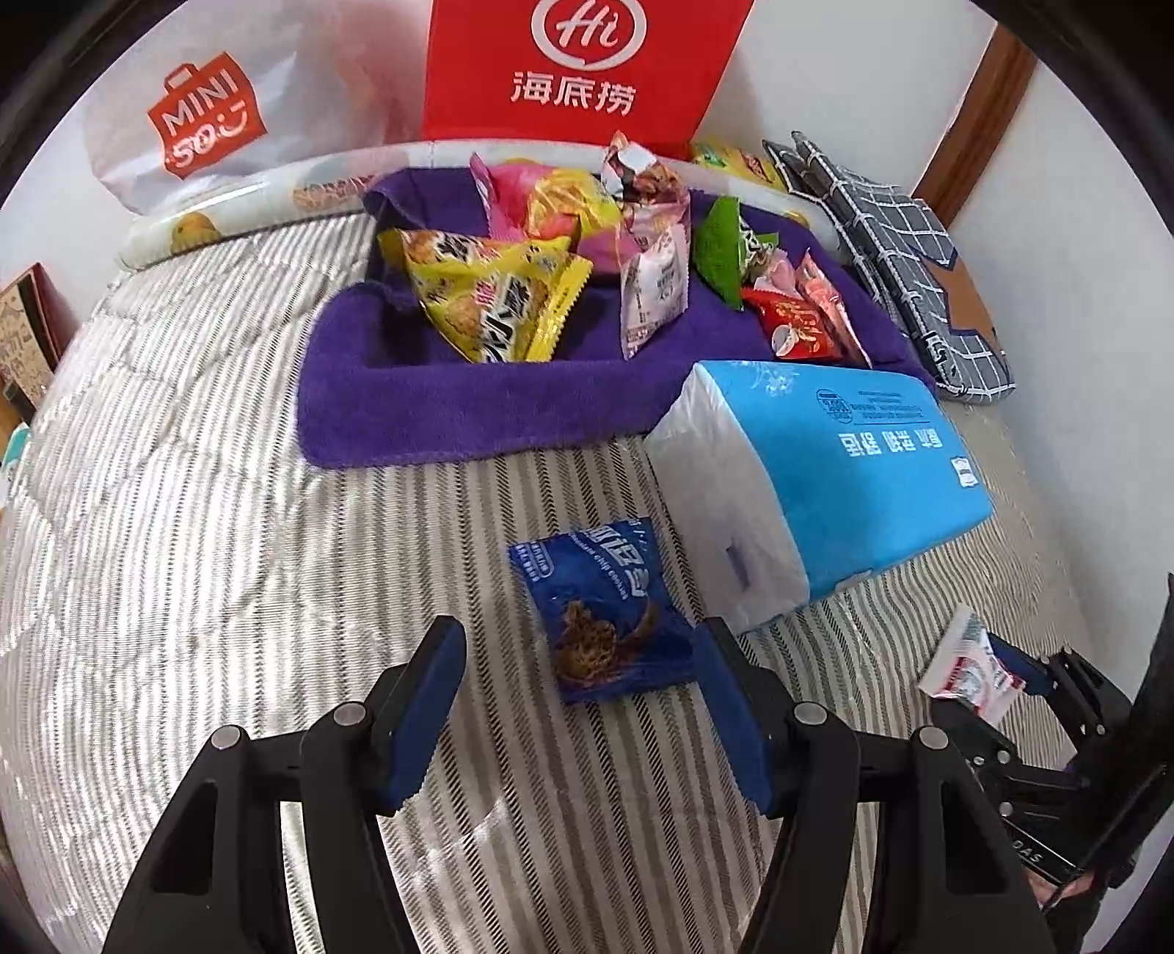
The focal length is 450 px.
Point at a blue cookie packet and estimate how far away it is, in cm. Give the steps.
Position in the image: (608, 616)
Endpoints: (578, 531), (638, 693)
Apparent span = sqrt((638 - 578)^2 + (693 - 531)^2) = 173 px
True span: about 5.7 cm
Distance from the camera = focal length * true span / apparent span = 450 * 5.7 / 173 = 14.8 cm
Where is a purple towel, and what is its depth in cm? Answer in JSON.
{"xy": [439, 396], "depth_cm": 14.3}
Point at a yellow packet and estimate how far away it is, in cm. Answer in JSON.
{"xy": [490, 292], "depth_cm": 15.4}
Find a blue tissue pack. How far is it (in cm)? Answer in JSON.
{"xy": [835, 484], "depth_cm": 12.5}
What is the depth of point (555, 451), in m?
0.18
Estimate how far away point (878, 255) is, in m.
0.28
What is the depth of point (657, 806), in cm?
12.3
